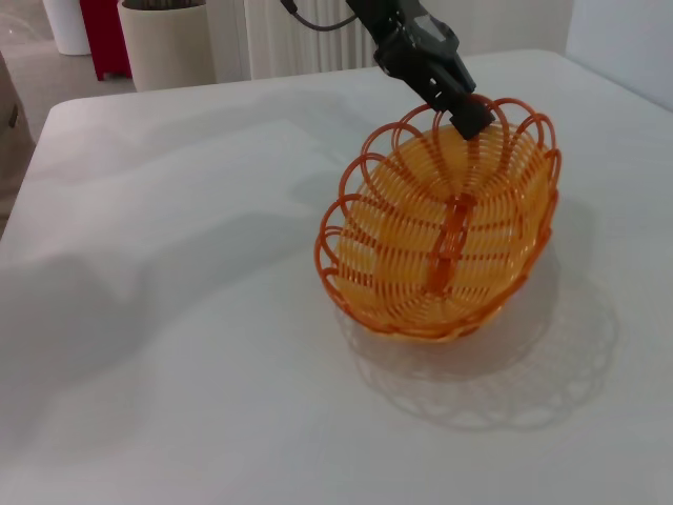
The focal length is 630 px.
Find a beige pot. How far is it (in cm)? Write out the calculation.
Position in the image: (169, 36)
Opposite edges: (127, 47), (209, 36)
Size in pixels = √((209 - 127)² + (47 - 36)²) = 83 px
Physical size ≈ 24.5 cm
Depth = focal length · physical size / size in pixels = 630 · 24.5 / 83 = 186.0 cm
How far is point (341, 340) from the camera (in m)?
0.343
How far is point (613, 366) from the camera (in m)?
0.319
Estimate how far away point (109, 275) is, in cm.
40.4
